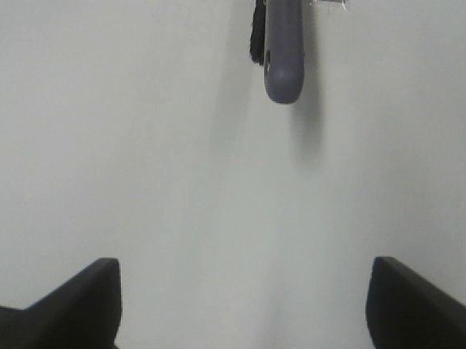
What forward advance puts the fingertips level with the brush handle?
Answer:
7.2 inches.
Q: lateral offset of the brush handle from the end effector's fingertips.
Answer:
Right 1.2 inches.
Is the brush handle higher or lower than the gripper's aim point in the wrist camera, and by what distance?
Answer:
Up 2.6 inches.
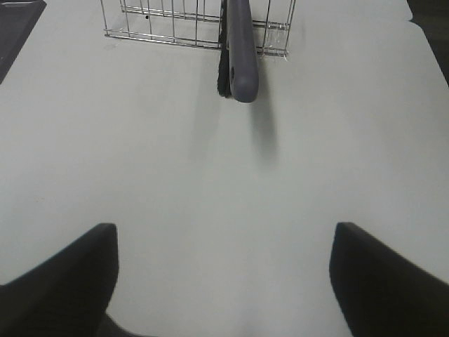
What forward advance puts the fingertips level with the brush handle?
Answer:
8.7 inches.
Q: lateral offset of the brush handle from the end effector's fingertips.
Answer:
Right 0.9 inches.
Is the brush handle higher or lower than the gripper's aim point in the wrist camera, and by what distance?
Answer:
Up 1.2 inches.
